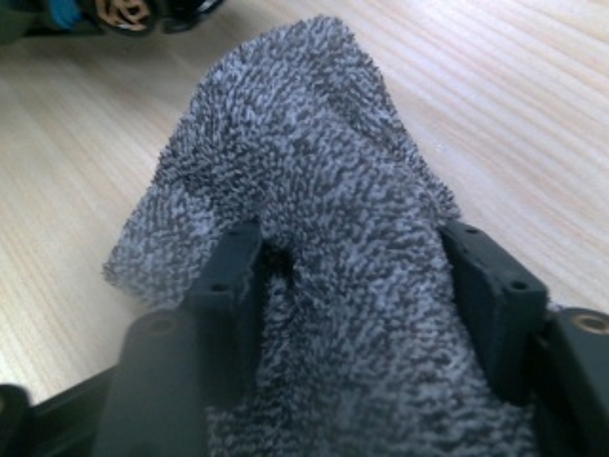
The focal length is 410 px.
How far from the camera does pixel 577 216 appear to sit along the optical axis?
119 millimetres

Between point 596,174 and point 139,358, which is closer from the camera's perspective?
point 139,358

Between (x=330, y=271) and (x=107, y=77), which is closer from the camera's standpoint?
(x=330, y=271)

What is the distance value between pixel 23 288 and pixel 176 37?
0.358 feet

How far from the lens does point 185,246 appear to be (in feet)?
0.309

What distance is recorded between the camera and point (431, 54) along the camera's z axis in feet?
0.492

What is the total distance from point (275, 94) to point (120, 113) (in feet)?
0.275

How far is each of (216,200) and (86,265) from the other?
5.8cm

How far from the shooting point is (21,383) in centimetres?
11.5

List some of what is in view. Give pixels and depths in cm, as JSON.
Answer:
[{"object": "grey cloth", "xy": [311, 191], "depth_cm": 8.7}]

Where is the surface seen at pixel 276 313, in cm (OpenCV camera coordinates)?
(-0.6, 1.8, 8.7)

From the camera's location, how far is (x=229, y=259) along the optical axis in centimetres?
8.1

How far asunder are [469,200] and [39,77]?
16.9 centimetres

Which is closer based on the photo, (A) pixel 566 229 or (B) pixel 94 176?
(A) pixel 566 229

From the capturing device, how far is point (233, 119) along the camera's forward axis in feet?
0.315

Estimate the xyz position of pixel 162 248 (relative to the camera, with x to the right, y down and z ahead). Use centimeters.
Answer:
(-3.3, 0.5, 9.5)

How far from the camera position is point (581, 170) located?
12.4 cm

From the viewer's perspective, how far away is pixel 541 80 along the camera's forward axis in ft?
0.460
